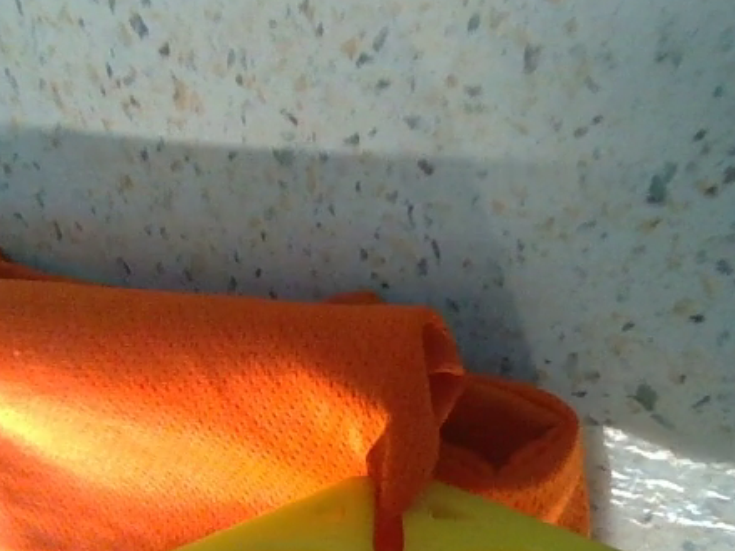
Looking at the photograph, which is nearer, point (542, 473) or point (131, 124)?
point (542, 473)

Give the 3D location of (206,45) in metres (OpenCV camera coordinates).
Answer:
(-0.029, -0.042, 0.118)

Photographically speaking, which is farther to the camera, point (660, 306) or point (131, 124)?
point (131, 124)

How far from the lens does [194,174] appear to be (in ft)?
0.421

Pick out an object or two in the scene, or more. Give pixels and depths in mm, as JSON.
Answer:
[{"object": "t-shirt", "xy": [142, 413], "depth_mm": 110}]

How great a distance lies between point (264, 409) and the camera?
0.099m

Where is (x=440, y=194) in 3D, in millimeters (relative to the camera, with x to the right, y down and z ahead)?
(12, -13, 104)

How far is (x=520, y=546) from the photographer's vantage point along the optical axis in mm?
70

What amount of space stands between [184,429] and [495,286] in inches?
2.19

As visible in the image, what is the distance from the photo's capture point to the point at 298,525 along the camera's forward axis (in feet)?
0.248

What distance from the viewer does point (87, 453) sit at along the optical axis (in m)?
0.132

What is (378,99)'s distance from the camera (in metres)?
0.104

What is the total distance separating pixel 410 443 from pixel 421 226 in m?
0.037

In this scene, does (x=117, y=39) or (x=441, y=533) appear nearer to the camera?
(x=441, y=533)

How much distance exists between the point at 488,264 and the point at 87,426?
7.9 centimetres

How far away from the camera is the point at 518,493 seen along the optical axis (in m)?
0.095

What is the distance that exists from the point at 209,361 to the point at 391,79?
53mm

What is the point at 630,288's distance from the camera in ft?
0.307
